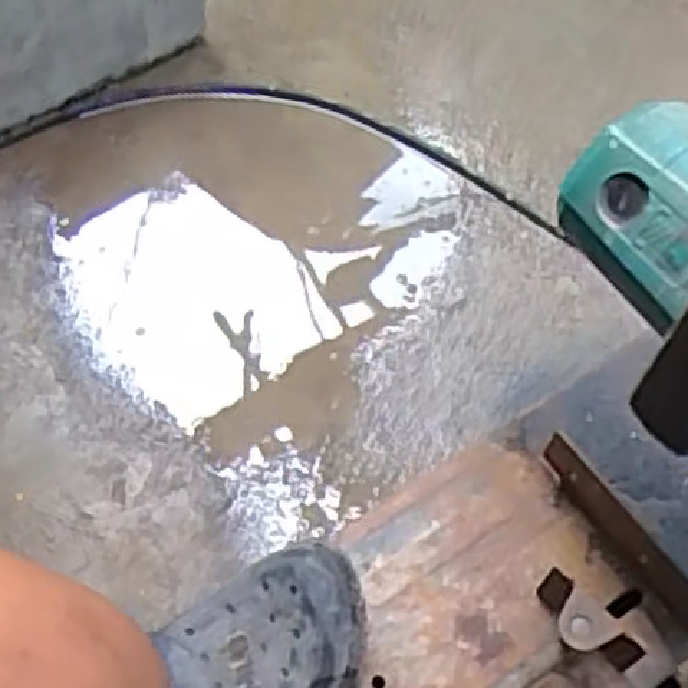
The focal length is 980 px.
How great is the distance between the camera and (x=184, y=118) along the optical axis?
105.1 cm

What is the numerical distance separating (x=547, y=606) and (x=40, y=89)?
2.351ft

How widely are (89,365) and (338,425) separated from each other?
0.23 meters

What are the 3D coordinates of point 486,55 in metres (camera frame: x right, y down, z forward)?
(0.158, -0.323, 1.110)

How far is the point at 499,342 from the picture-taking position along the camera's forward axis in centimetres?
92.7

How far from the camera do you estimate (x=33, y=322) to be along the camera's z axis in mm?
900

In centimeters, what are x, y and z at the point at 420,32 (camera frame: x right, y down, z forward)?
(8.6, -35.6, 112.8)

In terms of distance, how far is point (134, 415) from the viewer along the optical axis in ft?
2.82

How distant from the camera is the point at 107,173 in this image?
99.1cm

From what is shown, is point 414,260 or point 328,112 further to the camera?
point 328,112

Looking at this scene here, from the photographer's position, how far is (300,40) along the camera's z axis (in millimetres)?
1115

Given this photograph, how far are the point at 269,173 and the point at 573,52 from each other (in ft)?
1.23

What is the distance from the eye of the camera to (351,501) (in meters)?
0.83

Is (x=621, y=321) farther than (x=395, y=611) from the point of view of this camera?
Yes

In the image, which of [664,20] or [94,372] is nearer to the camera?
[94,372]

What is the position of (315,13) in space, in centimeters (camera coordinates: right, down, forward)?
(-3.4, -38.9, 115.7)

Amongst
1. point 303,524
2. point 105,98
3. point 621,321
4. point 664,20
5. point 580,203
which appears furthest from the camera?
point 664,20

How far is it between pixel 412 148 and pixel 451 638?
530mm

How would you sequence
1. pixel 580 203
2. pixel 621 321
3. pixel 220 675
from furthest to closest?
pixel 621 321, pixel 220 675, pixel 580 203

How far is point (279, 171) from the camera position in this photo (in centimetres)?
101.9

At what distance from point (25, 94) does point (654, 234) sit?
724mm

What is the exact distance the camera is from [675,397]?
321 millimetres

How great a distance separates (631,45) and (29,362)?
749mm
